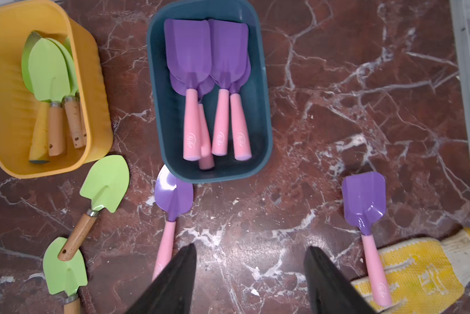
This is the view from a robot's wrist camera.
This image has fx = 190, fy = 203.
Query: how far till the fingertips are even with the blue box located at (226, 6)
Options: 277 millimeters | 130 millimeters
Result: 277 millimeters
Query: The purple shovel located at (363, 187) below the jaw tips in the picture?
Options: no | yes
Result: no
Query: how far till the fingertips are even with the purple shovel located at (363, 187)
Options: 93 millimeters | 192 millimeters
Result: 192 millimeters
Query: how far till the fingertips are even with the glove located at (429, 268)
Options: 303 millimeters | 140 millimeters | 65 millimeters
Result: 140 millimeters
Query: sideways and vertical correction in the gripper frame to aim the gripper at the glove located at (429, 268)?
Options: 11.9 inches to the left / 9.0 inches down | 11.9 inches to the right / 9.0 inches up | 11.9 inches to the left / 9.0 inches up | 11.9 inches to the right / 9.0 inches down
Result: 11.9 inches to the right / 9.0 inches down
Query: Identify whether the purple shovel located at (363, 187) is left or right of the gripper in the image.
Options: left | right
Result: right
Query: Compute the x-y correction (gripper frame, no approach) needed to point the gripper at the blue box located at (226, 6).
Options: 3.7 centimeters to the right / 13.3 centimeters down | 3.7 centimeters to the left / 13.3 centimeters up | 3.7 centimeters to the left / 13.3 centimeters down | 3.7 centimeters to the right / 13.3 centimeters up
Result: 3.7 centimeters to the left / 13.3 centimeters up
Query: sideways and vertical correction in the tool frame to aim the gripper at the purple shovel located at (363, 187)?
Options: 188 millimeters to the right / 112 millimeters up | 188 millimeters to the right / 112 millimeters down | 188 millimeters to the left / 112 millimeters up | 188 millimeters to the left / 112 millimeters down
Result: 188 millimeters to the right / 112 millimeters down
